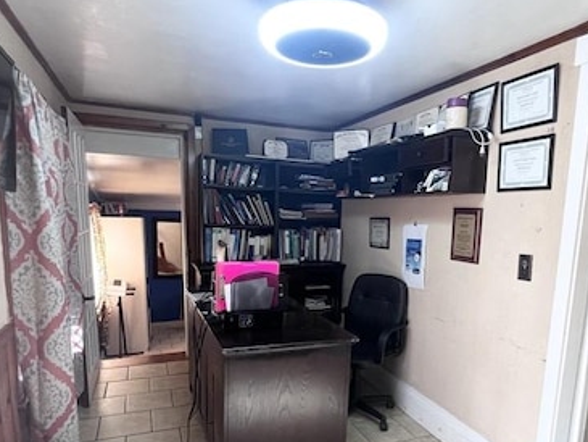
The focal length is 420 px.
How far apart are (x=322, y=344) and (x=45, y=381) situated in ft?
4.36

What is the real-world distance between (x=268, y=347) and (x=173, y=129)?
2.50 meters

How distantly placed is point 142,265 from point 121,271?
262mm

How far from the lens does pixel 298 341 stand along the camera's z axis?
1.97 m

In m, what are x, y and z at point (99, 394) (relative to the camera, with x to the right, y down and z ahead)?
(-1.51, 1.37, 3.21)

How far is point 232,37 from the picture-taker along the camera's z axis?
223cm

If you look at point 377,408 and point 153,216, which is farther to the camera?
point 153,216

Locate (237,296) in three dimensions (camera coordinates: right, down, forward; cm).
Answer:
(-28, 41, 216)

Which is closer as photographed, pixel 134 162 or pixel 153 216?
pixel 134 162

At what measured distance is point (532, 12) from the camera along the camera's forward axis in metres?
1.79

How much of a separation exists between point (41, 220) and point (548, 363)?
2457 millimetres

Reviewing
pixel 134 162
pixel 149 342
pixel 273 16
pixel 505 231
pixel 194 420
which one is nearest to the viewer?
pixel 273 16

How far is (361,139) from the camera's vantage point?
3.42m

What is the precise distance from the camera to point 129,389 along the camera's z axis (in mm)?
3319

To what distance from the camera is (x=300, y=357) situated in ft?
6.46

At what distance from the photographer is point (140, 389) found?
3.32m

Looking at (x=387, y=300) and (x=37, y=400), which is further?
(x=387, y=300)

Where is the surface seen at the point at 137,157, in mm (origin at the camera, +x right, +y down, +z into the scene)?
(-1342, -512, 3876)

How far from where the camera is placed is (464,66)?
2424 millimetres

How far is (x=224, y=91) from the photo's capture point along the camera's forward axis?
3.10m

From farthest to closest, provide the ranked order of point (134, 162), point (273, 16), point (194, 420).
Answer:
point (134, 162)
point (194, 420)
point (273, 16)

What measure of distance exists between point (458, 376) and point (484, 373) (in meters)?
0.24

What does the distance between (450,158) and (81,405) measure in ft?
9.90
